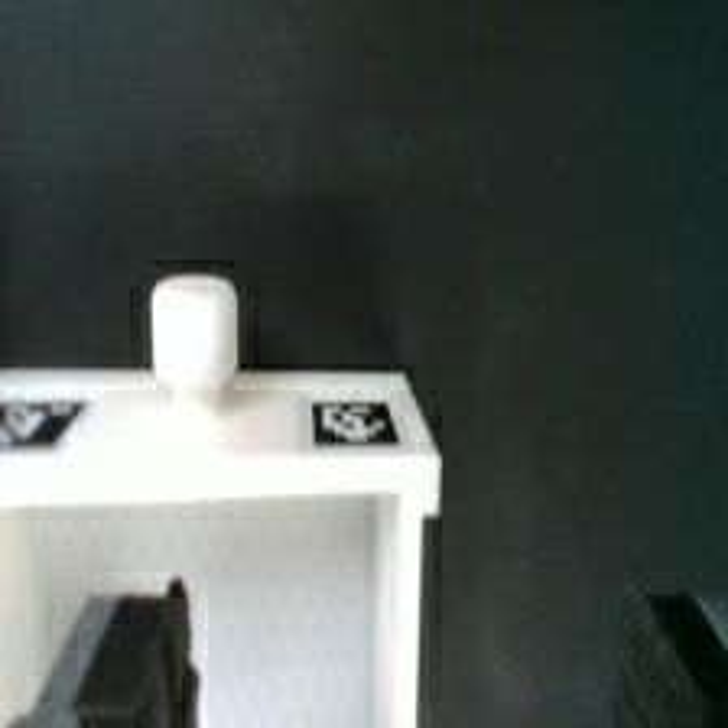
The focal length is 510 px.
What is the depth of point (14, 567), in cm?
14.1
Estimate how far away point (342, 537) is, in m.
0.160
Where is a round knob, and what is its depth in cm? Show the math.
Location: (193, 316)
Opposite edges: (154, 341), (235, 341)
Size in pixels = 235 - 154 = 81 px
True size: about 1.8 cm
Depth = focal length * true size / size in pixels = 510 * 1.8 / 81 = 11.3 cm
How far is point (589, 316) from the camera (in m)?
0.162
